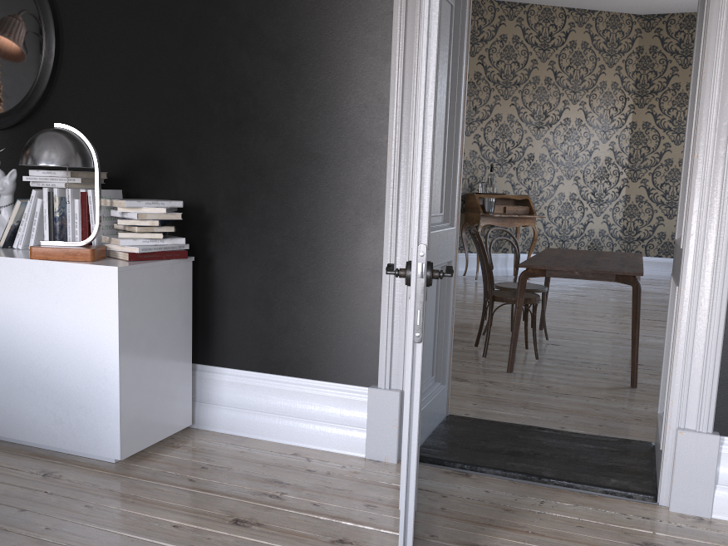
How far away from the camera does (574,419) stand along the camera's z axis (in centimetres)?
412

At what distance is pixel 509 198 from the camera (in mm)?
10422

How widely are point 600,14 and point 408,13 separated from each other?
889cm

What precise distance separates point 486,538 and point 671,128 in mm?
9945

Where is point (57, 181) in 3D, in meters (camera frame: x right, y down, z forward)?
(-1.45, -0.43, 3.48)

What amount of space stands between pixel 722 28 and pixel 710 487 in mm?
1744

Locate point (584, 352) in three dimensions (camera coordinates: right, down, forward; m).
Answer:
(1.75, 0.64, 5.88)

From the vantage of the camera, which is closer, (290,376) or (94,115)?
(290,376)

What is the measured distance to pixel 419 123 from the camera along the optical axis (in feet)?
7.03

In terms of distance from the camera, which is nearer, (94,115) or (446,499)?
(446,499)

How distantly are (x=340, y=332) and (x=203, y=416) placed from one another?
0.87 m

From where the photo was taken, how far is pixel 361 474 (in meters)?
3.20

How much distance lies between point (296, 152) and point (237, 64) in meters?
0.51

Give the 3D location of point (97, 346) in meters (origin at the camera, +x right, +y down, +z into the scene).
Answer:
(-1.13, 0.31, 3.11)

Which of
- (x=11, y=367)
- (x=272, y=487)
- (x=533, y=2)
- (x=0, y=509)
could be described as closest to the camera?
(x=0, y=509)

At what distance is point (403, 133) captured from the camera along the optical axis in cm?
322

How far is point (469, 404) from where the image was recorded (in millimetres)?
4332

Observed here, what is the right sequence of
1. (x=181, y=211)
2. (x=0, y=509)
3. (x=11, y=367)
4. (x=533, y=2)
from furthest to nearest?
(x=533, y=2)
(x=181, y=211)
(x=11, y=367)
(x=0, y=509)

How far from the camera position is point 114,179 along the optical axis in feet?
12.4

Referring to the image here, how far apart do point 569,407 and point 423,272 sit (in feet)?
8.27

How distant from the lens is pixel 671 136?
36.6 feet

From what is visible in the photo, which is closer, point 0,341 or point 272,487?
point 272,487

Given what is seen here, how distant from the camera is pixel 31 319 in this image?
3.22 m
